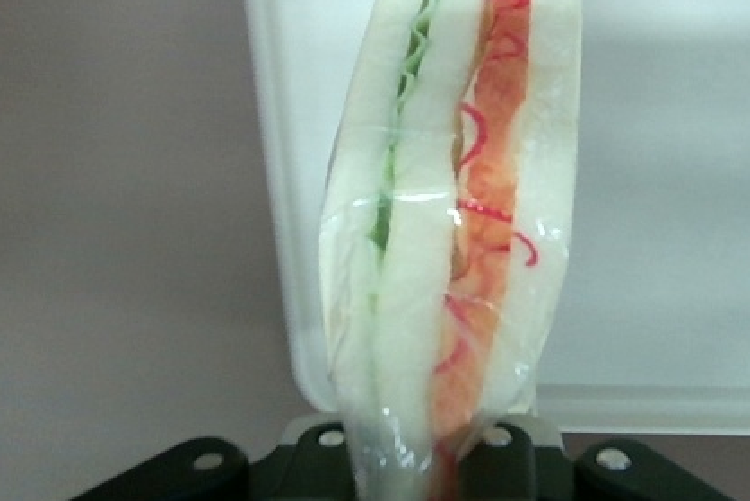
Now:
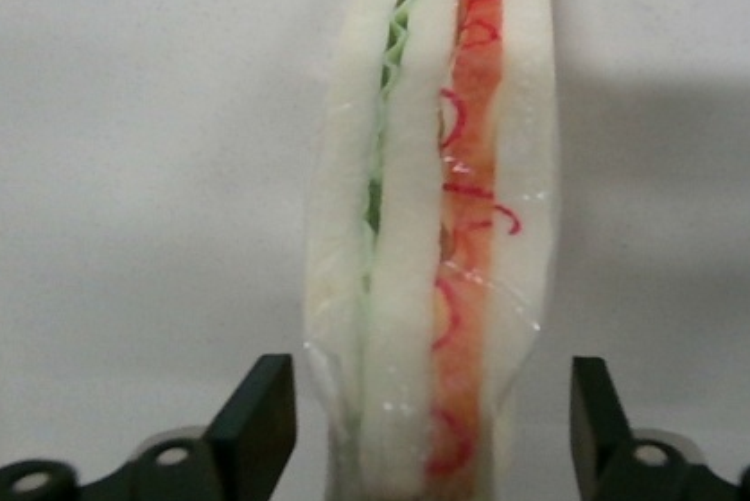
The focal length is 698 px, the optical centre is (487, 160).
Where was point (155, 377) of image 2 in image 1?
hidden
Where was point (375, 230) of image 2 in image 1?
moved
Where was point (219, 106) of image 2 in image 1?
hidden
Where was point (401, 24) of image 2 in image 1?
moved
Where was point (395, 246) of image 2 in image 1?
moved
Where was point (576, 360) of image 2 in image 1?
on the gripper
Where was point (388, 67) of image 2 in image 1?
moved
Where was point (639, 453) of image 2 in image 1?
on the gripper
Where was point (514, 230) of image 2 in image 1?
moved
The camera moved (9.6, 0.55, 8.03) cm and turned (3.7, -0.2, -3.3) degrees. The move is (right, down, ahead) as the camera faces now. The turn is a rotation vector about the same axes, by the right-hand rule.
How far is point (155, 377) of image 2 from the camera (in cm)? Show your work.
In image 1: hidden, so can't triangulate
Depth ≈ 23.2 cm
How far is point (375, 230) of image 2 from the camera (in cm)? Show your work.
In image 1: it moved, so can't triangulate
Depth ≈ 13.5 cm
